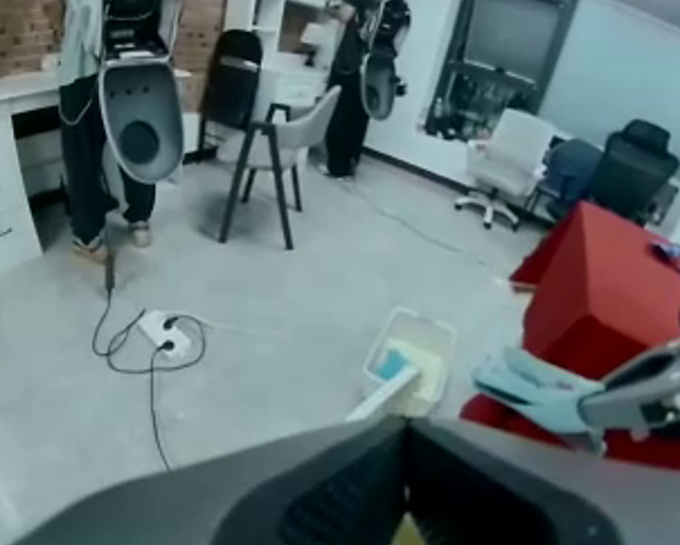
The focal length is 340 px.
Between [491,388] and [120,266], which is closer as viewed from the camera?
[491,388]

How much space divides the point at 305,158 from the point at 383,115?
0.71 m

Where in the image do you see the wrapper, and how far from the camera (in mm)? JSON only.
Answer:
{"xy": [532, 379], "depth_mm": 293}

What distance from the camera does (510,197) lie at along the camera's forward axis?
259.1 cm

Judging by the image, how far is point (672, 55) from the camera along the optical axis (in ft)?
5.28

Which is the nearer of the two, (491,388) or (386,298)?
(491,388)

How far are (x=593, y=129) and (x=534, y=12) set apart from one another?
45.66 inches

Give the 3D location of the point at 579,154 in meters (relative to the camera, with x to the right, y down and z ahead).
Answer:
(1.827, -0.910, 2.108)

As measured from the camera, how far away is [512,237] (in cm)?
232.7

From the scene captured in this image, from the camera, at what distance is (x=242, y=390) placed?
1.08m

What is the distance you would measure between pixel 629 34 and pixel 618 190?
4.935 feet

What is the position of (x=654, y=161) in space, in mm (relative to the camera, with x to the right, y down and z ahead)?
(1942, -686, 1499)

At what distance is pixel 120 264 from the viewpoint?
143.3 centimetres

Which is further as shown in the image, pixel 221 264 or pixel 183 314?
pixel 221 264

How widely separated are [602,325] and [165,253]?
5.501ft

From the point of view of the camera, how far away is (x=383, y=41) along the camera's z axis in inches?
78.68

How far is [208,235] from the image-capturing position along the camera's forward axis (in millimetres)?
1721

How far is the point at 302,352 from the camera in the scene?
4.083ft
